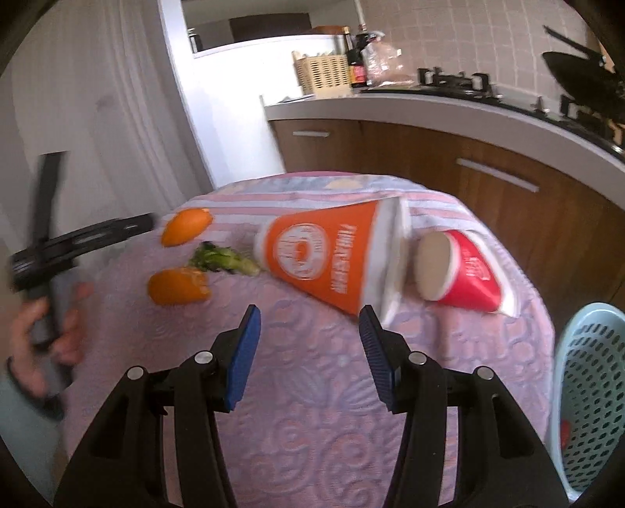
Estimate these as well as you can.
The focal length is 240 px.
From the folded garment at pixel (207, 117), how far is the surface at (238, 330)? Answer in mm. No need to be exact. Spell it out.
not in view
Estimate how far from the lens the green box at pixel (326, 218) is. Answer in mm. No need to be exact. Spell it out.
not in frame
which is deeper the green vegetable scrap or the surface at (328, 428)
the green vegetable scrap
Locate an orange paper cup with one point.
(332, 254)
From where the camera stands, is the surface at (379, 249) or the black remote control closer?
not in the image
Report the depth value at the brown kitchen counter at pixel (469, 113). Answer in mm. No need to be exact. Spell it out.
two hundred fifty-four millimetres
